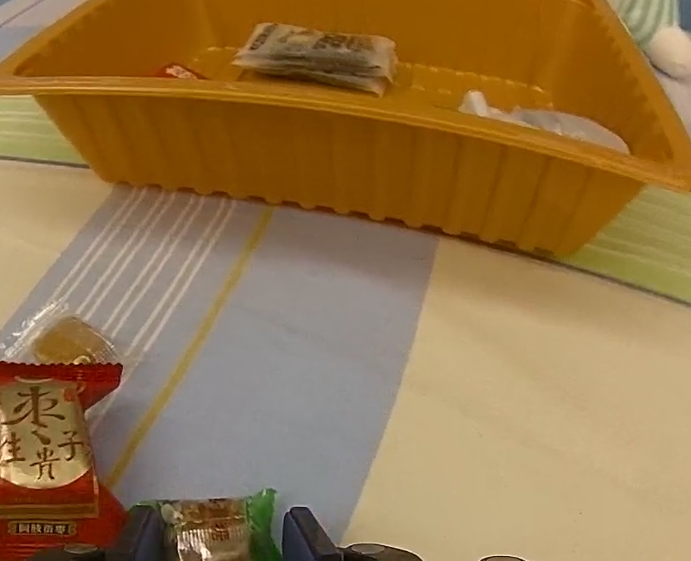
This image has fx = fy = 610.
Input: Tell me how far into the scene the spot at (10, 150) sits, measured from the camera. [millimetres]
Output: 302
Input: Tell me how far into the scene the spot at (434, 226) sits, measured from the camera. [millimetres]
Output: 252
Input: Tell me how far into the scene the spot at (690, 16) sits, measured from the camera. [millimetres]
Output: 554
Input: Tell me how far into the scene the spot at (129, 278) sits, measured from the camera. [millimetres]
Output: 234
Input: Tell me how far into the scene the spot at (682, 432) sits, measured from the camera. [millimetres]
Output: 197
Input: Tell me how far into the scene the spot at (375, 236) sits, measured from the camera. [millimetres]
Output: 256
